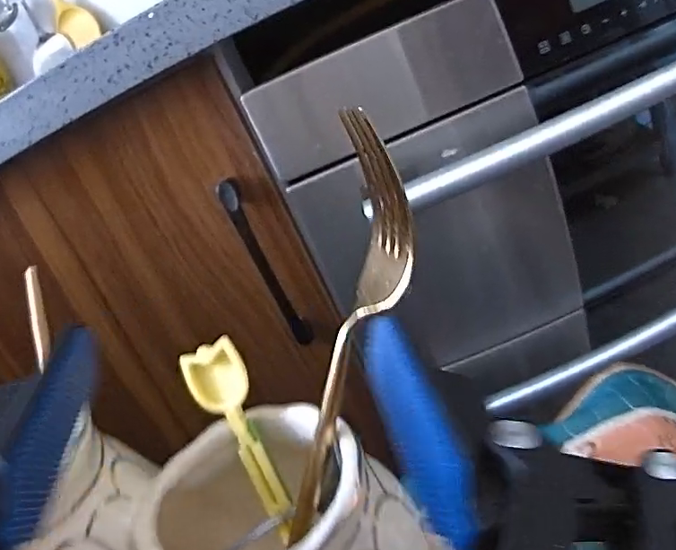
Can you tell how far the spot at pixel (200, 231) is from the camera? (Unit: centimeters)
Roughly 42.1 centimeters.
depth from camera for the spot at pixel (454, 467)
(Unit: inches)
Roughly 3.3 inches.
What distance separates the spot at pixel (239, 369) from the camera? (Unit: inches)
Roughly 7.6 inches.
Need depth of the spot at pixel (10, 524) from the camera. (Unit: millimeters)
Roughly 63 millimeters.
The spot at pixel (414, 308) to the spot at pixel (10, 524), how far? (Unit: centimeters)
Roughly 41.1 centimeters.
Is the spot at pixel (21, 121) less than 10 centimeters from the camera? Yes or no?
No.
